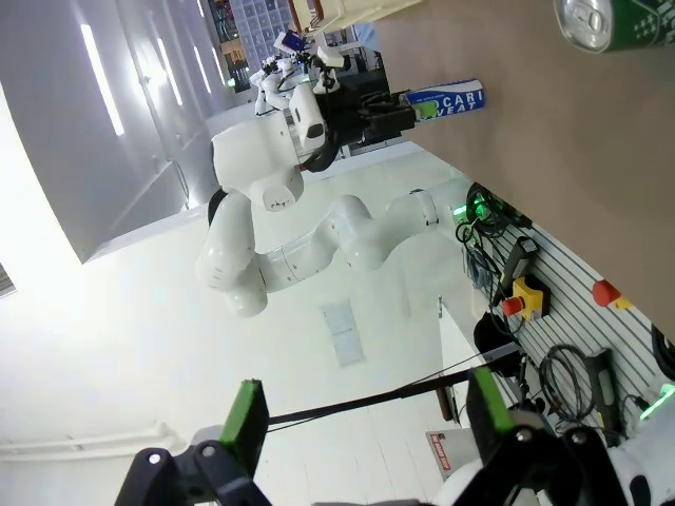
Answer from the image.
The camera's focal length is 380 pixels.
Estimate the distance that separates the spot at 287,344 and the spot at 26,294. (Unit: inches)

70 inches.

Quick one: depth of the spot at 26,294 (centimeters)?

184 centimeters.

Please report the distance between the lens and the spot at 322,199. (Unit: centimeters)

189 centimeters.

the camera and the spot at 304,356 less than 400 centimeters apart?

Yes.

